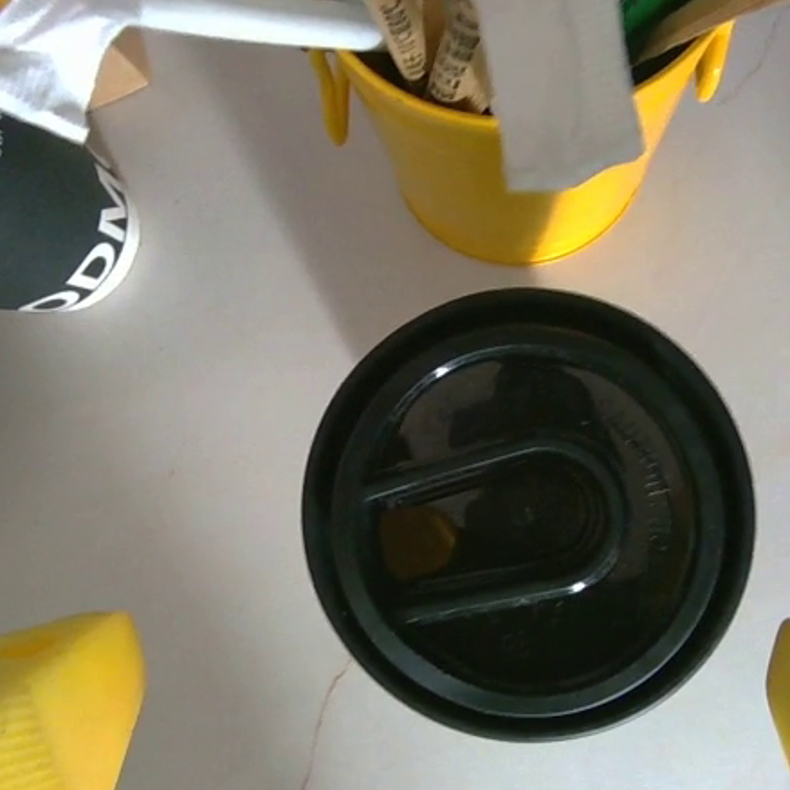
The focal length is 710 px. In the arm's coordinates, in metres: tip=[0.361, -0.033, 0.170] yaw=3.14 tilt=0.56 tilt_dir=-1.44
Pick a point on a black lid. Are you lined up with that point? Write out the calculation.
Black lid: pixel (529, 509)
Where the gripper would land: (472, 597)
Offset right in the image ≈ 0.011 m
Offset up in the image ≈ 0.016 m
Image right, in the arm's axes = (cos(yaw), sin(yaw)) = (cos(3.14), sin(3.14)) = (-1.000, 0.002)
Image up, in the arm's axes = (-sin(yaw), cos(yaw)) = (-0.002, -1.000)
Move = offset right · image right + offset up · image up = 0.011 · (-1.000, 0.002) + 0.016 · (-0.002, -1.000) = (-0.011, -0.016) m
Target = tip + move = (0.361, -0.033) + (-0.011, -0.016) = (0.350, -0.049) m
Length of the move = √((-0.011)² + (-0.016)²) = 0.019 m
Lined up (within 0.02 m)? 0.019 < 0.02, so yes
